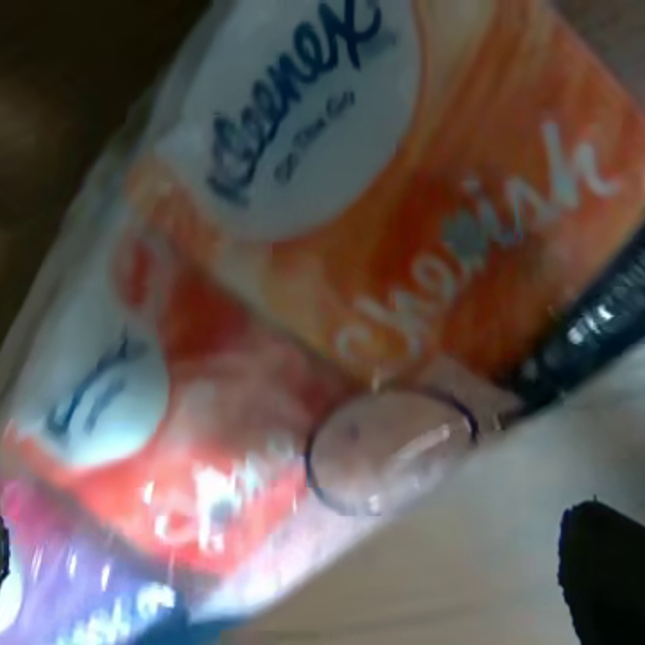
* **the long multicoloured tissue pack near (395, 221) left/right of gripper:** right
